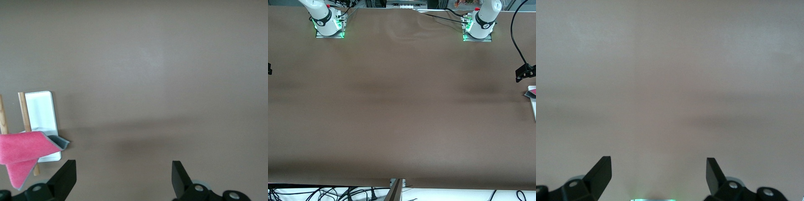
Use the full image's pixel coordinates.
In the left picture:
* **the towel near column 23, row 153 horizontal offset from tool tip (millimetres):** 290 to the left
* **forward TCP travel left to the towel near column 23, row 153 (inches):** 10.2
